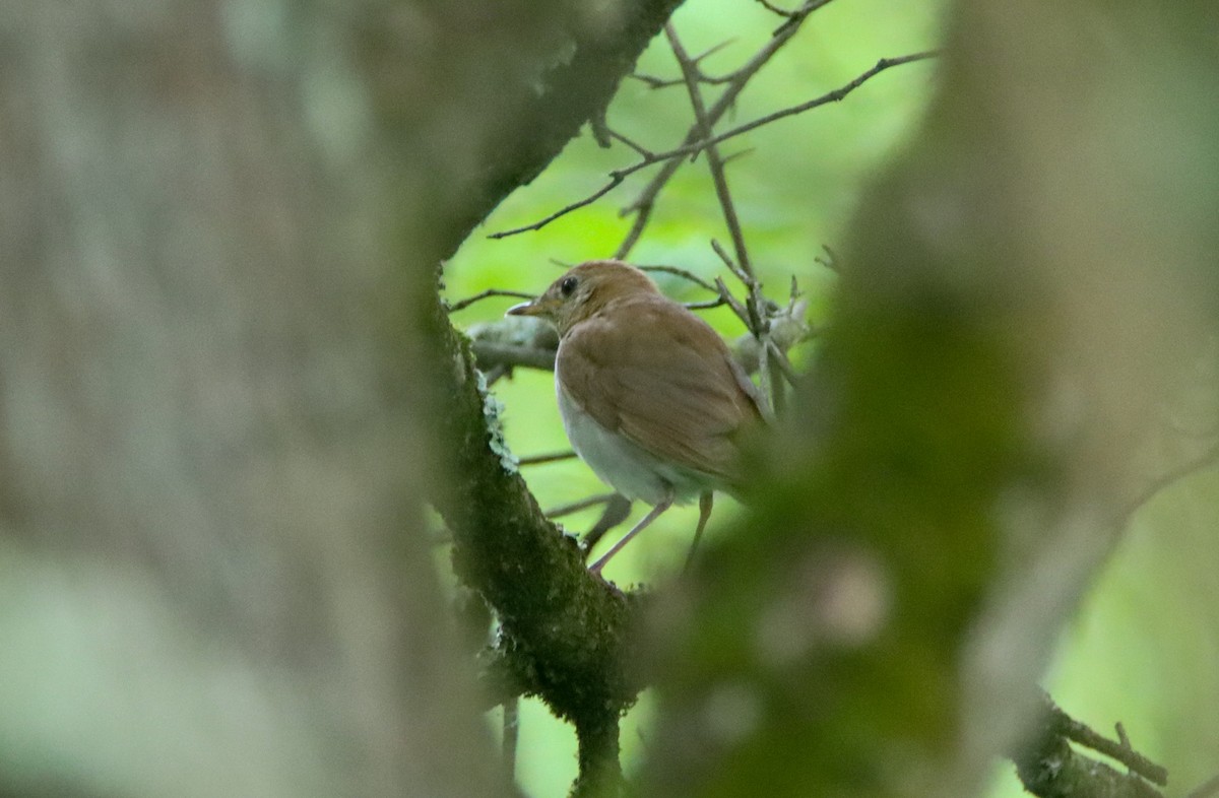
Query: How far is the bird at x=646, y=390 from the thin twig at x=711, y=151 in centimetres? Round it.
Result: The distance is about 13 cm.
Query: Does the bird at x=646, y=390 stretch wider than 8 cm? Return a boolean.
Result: False
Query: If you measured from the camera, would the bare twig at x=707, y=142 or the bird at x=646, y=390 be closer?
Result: Pretty sure it's the bare twig.
